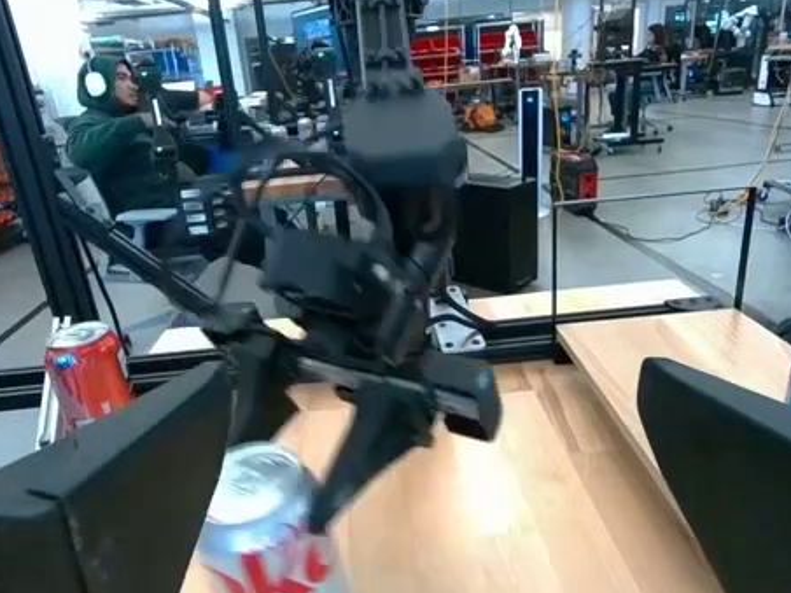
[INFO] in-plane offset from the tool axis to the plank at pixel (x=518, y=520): 9.2 cm right / 25.4 cm down.
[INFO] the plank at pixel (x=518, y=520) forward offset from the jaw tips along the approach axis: 24.2 cm.
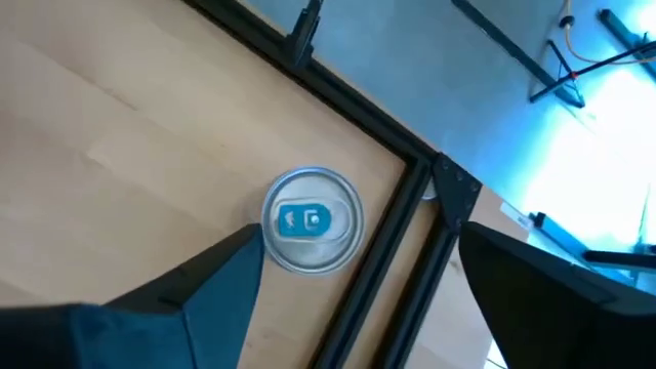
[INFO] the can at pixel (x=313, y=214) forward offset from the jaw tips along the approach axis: 4.9 cm.
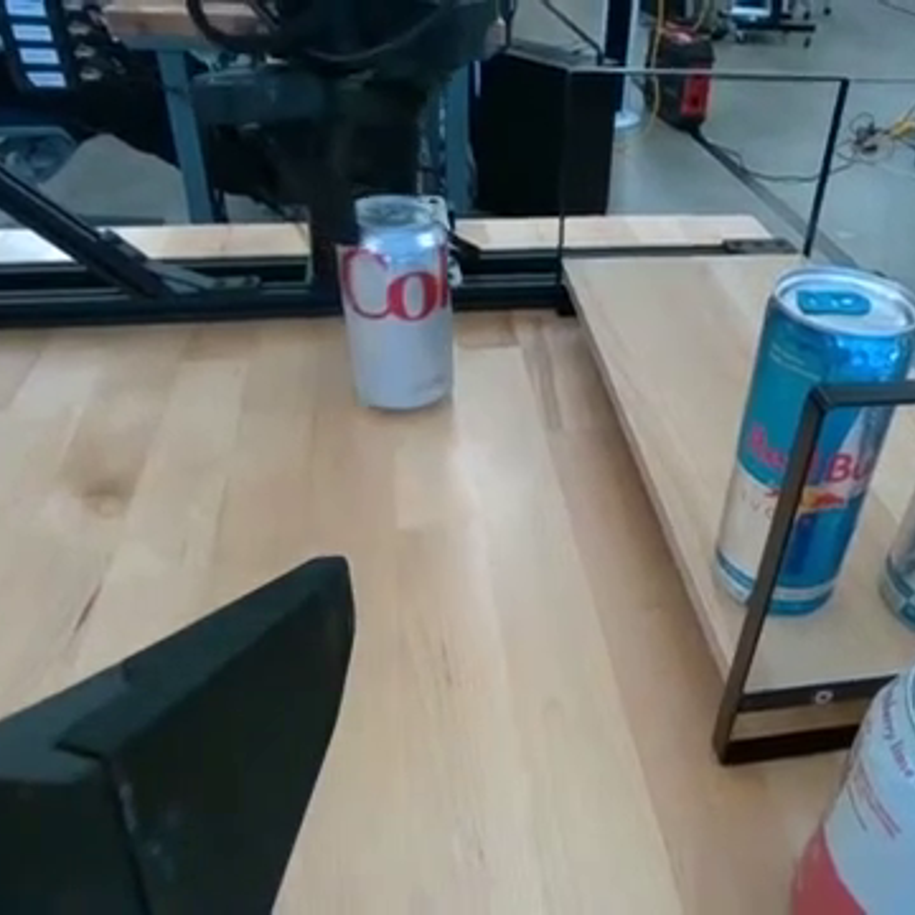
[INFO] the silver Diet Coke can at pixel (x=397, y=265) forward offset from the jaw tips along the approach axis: 38.2 cm.
